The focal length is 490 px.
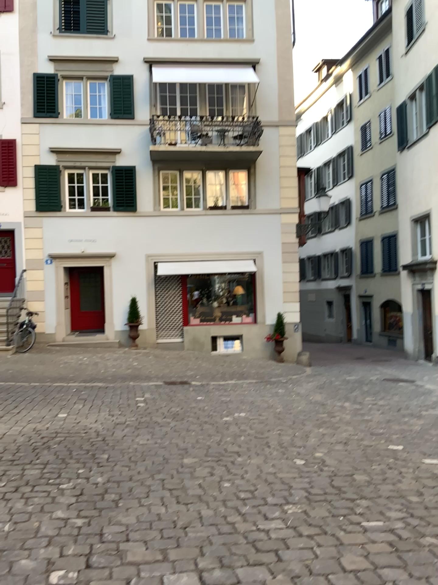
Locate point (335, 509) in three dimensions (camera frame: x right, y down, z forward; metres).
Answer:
(0.73, 1.39, 3.02)

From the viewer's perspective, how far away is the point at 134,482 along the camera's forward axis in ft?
11.4

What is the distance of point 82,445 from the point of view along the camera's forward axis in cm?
430

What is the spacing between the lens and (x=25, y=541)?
260 cm

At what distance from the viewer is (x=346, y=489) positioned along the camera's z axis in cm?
336

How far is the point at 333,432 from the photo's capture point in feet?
15.5

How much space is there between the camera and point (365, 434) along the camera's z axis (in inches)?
183

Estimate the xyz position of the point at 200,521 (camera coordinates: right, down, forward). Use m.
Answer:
(-0.10, 1.38, 2.86)

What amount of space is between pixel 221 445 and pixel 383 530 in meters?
1.82

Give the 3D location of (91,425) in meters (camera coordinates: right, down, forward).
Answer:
(-1.30, 1.42, 4.99)

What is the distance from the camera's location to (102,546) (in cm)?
256

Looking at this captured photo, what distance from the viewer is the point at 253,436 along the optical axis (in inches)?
182

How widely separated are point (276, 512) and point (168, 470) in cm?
102

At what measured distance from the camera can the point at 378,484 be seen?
345 cm
